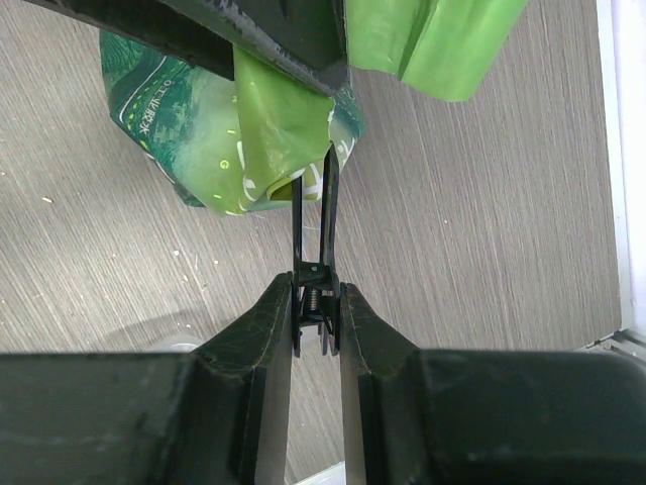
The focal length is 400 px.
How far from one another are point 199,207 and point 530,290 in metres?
0.335

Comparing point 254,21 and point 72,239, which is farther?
point 72,239

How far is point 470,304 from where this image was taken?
0.390m

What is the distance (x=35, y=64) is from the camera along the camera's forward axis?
259 mm

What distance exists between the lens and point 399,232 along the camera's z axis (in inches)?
13.92

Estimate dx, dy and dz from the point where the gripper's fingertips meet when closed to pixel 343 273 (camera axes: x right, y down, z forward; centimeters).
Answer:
(2.0, 0.9, 19.8)

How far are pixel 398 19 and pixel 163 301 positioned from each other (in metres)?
0.276

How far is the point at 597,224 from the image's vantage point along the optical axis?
16.21 inches

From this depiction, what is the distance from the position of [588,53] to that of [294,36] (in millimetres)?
388

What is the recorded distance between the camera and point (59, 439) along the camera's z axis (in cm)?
3.0

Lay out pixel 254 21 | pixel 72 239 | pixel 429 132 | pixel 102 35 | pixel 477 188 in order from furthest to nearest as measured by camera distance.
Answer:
pixel 477 188 → pixel 429 132 → pixel 72 239 → pixel 102 35 → pixel 254 21

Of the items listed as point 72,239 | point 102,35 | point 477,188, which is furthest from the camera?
point 477,188

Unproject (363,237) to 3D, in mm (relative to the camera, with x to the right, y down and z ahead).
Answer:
(34, -4, 346)

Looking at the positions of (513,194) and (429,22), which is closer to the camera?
(429,22)

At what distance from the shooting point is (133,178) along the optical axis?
0.948 feet

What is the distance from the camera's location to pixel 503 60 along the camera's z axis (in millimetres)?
346

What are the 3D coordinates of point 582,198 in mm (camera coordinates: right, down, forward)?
(263, -44, 399)

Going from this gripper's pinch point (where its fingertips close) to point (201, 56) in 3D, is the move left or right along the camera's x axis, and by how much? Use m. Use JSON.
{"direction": "left", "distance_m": 0.039}

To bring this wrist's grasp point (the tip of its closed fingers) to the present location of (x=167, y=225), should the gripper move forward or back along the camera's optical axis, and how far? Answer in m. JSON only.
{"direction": "forward", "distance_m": 0.153}

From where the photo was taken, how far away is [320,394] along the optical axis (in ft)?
1.205

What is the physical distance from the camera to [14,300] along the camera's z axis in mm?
285

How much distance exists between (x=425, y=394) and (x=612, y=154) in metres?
0.478

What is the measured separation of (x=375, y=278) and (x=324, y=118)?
0.249m

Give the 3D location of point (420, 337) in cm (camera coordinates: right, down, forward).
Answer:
(9.3, 9.3, 38.3)

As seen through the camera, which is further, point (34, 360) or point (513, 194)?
point (513, 194)

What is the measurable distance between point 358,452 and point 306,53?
0.317ft

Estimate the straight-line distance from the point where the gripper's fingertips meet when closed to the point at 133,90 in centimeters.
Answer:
12.4
